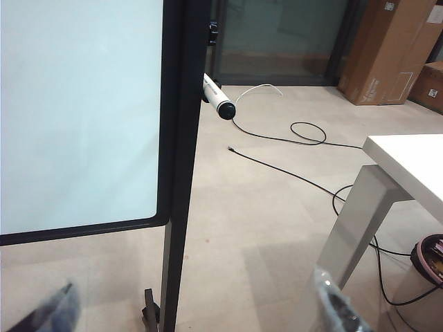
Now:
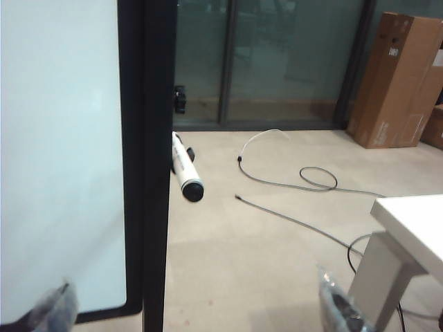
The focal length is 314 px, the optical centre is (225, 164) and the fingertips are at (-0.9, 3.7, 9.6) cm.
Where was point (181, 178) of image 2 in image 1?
[215, 100]
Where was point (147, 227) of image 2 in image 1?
[178, 147]
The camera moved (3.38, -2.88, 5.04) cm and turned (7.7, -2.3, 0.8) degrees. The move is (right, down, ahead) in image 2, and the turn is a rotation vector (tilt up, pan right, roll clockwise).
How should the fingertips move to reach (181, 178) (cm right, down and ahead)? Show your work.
In image 1: (215, 100)
Lens distortion: small
With the camera's turn undone = (215, 100) rotated by (-7.7, 2.3, -0.8) degrees = (227, 143)
Shift in x = 227 − 181 = 46 px
Pixels from centre = 227 − 225 = 2 px
Depth = (focal length × move right − pixels from centre × move ahead) ÷ shift = (314 × 3.38 − 2 × 5.04) ÷ 46 = (1061.32 − 10.08) ÷ 46 = 1051.24 ÷ 46 = 22.9 cm
Right of the camera = (x − centre x) × depth ÷ focal length = (181 − 225) × 22.9 ÷ 314 = -3.2 cm
Down from the camera = (y − centre y) × depth ÷ focal length = (178 − 164) × 22.9 ÷ 314 = 1.0 cm
From the fingertips = (right, down, depth) − fingertips = (-3.2, 1.0, 22.9) − (-0.9, 3.7, 9.6) = (-2.3, -2.7, 13.3) cm
Would the fingertips close on that exact spot? no
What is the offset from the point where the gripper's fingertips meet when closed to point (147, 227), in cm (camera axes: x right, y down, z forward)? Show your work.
In image 1: (178, 147)
Lens distortion: small
With the camera's turn undone = (178, 147) rotated by (-7.7, 2.3, -0.8) degrees = (191, 190)
Shift in x = 191 − 147 = 44 px
Pixels from centre = 191 − 225 = -34 px
Depth = (focal length × move right − pixels from centre × move ahead) ÷ shift = (314 × 3.38 − (-34) × 5.04) ÷ 44 = (1061.32 − (-171.36)) ÷ 44 = 1232.68 ÷ 44 = 28.0 cm
Right of the camera = (x − centre x) × depth ÷ focal length = (147 − 225) × 28.0 ÷ 314 = -7.0 cm
Down from the camera = (y − centre y) × depth ÷ focal length = (227 − 164) × 28.0 ÷ 314 = 5.6 cm
From the fingertips = (right, down, depth) − fingertips = (-7.0, 5.6, 28.0) − (-0.9, 3.7, 9.6) = (-6.1, 1.9, 18.4) cm
Would the fingertips close on that exact spot? no
